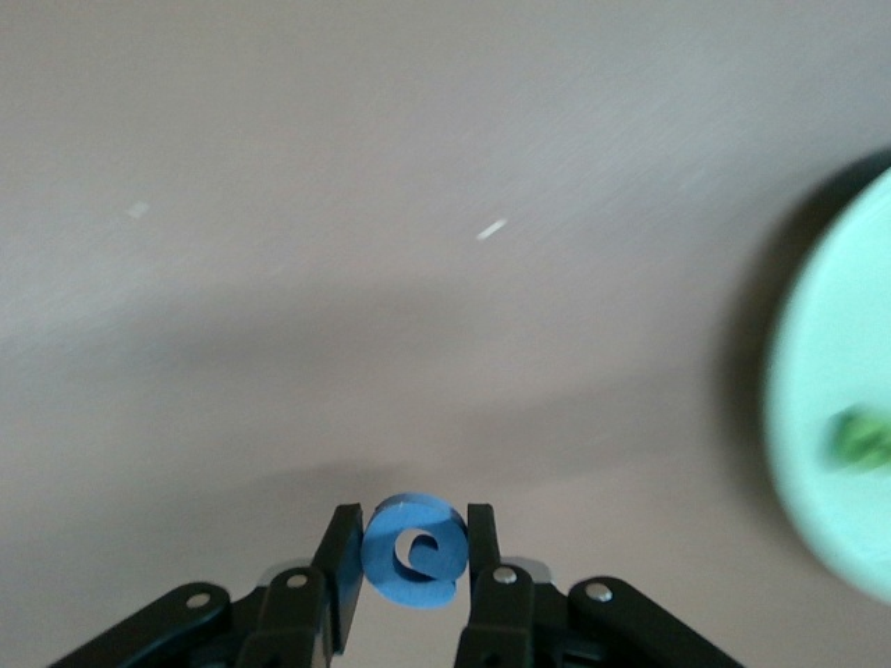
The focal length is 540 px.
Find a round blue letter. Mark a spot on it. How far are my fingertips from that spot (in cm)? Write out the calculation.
Where the fingertips would meet: at (413, 532), depth ≈ 16.4 cm
Round blue letter: at (412, 553), depth ≈ 15.6 cm
Forward = object depth − fingertip depth = 15.6 − 16.4 = -0.8 cm
Right of the fingertips ≈ 0.0 cm
Down from the fingertips ≈ 0.3 cm
Total distance = √(forward² + right² + down²) = √((-0.8)² + 0.0² + 0.3²) = 0.9 cm
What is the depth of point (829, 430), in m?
0.23
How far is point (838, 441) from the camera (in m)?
0.23
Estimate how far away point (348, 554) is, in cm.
13.5
